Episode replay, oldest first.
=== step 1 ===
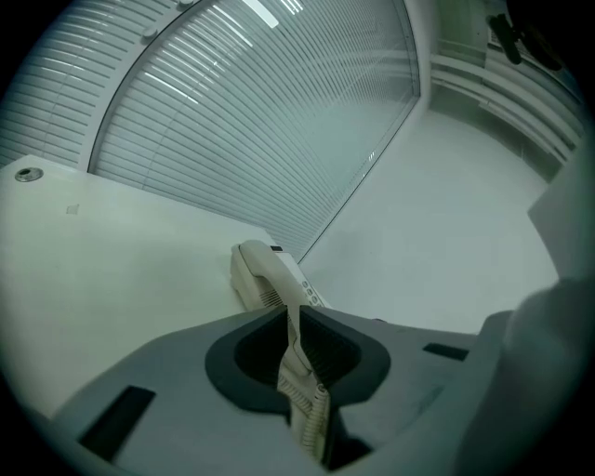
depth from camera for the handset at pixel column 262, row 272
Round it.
7 in

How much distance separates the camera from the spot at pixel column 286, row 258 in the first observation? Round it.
12 in

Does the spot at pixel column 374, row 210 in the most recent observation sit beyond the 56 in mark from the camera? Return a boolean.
false

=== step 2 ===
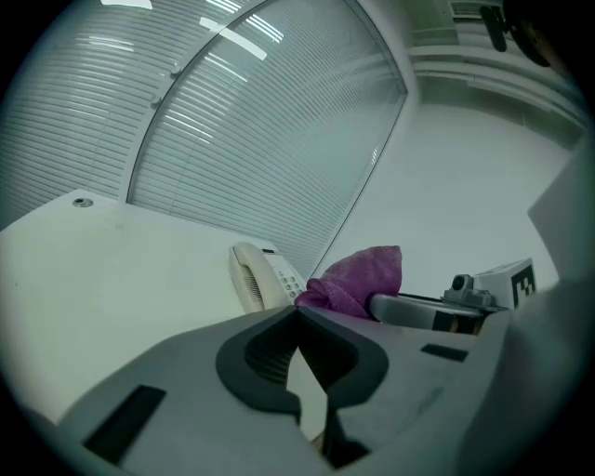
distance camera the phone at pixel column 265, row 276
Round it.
9 in

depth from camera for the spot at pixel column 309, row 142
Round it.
22 in

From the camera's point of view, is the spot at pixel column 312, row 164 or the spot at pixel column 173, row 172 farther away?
the spot at pixel column 312, row 164

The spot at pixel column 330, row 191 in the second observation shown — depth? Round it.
31 in

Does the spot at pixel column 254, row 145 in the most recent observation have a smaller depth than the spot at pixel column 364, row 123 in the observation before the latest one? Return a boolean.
true

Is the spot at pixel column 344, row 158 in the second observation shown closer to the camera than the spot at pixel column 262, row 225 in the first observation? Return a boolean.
false

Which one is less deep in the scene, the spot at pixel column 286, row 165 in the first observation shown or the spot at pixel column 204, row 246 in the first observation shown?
the spot at pixel column 204, row 246 in the first observation shown

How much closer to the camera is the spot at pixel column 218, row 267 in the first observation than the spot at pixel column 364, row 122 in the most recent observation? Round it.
16 in

